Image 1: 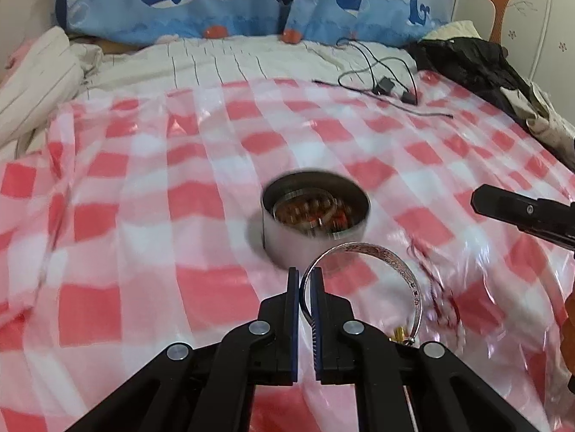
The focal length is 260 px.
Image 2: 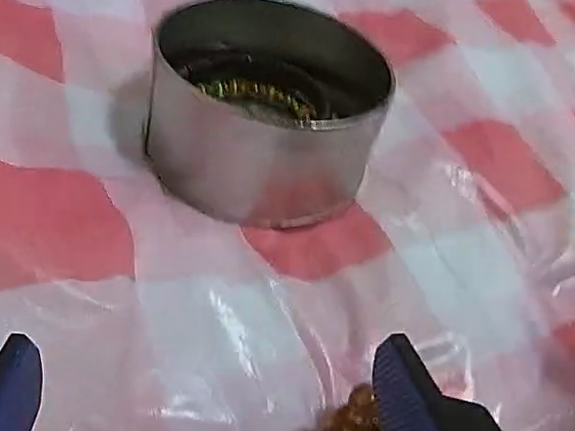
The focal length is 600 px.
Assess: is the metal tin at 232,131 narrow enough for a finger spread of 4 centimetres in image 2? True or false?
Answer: False.
